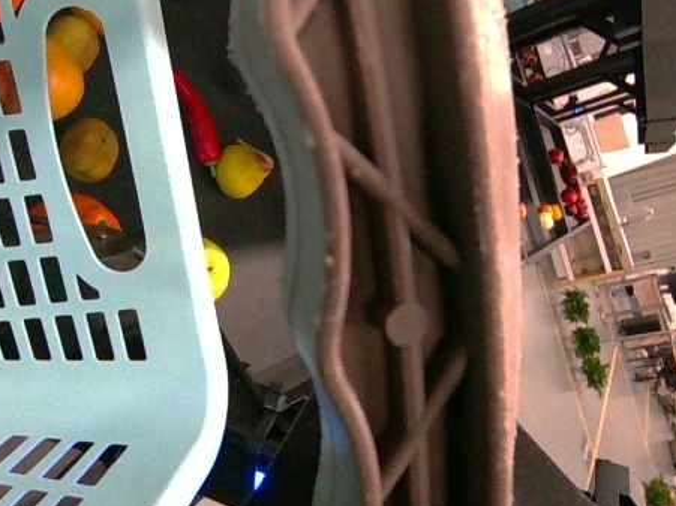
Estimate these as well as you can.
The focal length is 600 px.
Which is more close to camera, the spot at [30, 458] or the spot at [511, 223]? Return JSON.
=> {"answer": "spot at [511, 223]"}
Report the depth value at the spot at [541, 482]. [cm] Return JSON.
=> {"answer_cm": 7.2}
Range to the spot at [99, 458], in cm? Return JSON.
=> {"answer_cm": 24.0}
please estimate depth for the spot at [18, 62]
[cm] Return JSON.
=> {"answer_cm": 22.7}
Say the depth of the spot at [12, 503]. [cm] Return JSON.
=> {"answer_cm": 21.7}
How much distance separates the camera from the spot at [99, 394], in cm? Return JSON.
=> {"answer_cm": 25.5}
